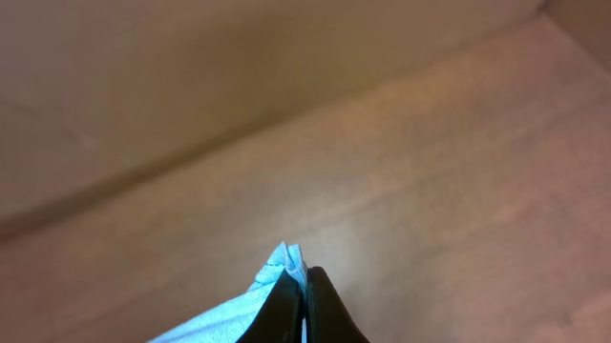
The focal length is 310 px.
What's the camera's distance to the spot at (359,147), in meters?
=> 0.450 m.
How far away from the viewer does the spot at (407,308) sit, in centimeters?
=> 36.3 cm.
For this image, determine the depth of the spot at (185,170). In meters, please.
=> 0.475 m.
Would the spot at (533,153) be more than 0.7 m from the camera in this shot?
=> Nope.
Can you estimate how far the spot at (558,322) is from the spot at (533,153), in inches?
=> 8.1 in.
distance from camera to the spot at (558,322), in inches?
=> 13.2 in.
